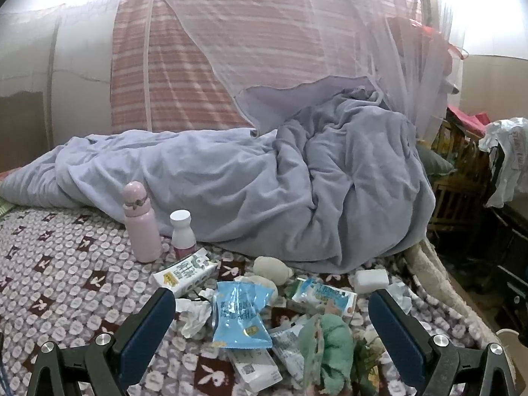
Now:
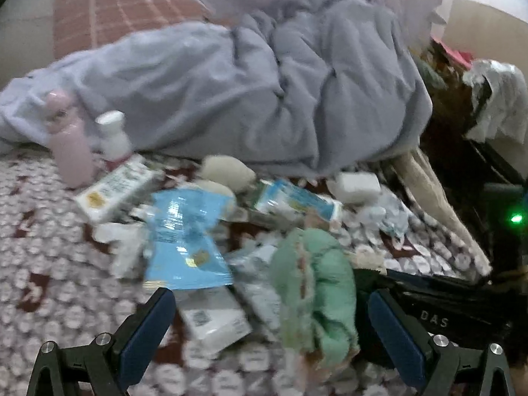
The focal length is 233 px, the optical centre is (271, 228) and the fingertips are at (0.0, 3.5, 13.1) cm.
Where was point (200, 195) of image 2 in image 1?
[252, 287]
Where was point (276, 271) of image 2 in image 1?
[301, 340]
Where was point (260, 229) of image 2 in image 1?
[295, 313]
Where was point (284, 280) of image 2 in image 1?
[306, 345]
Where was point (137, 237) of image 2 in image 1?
[203, 311]
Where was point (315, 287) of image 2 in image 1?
[324, 348]
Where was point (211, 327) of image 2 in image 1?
[255, 375]
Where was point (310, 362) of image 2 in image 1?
[317, 390]
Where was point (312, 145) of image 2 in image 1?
[337, 247]
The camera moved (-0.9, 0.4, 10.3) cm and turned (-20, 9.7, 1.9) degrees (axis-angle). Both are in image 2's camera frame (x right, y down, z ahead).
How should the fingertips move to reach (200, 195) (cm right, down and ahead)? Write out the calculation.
Same point in image 1: (252, 287)
Lens distortion: too large to triangulate
Depth ≈ 22.7 cm
Right of the camera ≈ -7.2 cm
Down from the camera ≈ -3.4 cm
Offset = (right, down, depth) − fingertips = (-7.2, -3.4, 22.7) − (0.0, 3.5, 13.1) = (-7.2, -6.9, 9.6) cm
Between the fingers? no
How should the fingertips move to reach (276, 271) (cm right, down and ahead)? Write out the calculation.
Same point in image 1: (301, 340)
Lens distortion: too large to triangulate
Depth ≈ 16.2 cm
Right of the camera = (x − centre x) × depth ÷ focal length = (276 − 271) × 16.2 ÷ 233 = 0.3 cm
Down from the camera = (y − centre y) × depth ÷ focal length = (271 − 228) × 16.2 ÷ 233 = 3.0 cm
Offset = (right, down, depth) − fingertips = (0.3, 3.0, 16.2) − (0.0, 3.5, 13.1) = (0.3, -0.5, 3.1) cm
Between the fingers? no
